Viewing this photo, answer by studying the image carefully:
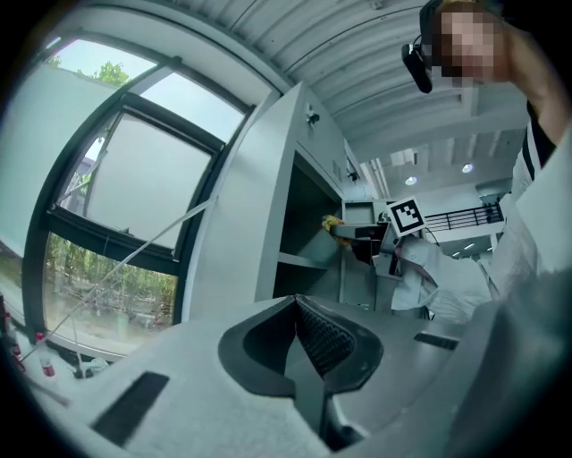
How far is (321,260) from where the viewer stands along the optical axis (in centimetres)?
43.3

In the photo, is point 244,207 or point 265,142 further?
point 265,142

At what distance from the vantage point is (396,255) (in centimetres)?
21.9

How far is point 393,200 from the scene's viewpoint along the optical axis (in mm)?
358

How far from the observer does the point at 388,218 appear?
233 millimetres

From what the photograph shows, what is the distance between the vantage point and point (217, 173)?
0.753 meters

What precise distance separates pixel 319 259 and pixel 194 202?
770 millimetres

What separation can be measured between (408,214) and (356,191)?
1.348 ft

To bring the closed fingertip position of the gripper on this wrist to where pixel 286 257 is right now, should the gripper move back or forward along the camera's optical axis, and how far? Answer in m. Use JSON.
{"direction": "forward", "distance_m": 0.171}

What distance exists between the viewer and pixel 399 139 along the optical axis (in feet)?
4.017

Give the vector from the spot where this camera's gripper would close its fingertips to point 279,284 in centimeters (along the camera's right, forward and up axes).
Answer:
(-5.1, 40.5, -16.9)

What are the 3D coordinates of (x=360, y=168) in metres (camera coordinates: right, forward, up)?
(0.456, 0.777, 0.393)

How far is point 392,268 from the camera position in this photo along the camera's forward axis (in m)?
0.226

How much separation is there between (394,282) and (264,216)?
36.0 centimetres

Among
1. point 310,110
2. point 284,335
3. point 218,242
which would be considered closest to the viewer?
point 284,335

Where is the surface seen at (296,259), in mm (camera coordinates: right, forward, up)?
(14, 302, -70)

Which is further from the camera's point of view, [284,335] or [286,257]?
[286,257]

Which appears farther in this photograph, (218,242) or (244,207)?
(218,242)

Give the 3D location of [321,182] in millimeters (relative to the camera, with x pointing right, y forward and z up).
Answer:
(85, 352, 126)

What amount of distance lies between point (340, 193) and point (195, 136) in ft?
3.228

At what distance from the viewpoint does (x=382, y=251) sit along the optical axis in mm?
224

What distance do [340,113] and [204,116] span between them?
143.8 centimetres

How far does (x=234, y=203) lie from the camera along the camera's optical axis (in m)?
0.320

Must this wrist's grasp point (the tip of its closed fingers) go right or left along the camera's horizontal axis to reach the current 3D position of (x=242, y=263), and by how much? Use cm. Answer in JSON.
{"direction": "left", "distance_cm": 8.1}

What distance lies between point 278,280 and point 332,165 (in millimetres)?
467

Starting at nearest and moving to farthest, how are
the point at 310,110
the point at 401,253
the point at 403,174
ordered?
the point at 401,253, the point at 310,110, the point at 403,174

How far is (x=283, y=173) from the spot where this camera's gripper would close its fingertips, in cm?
19.1
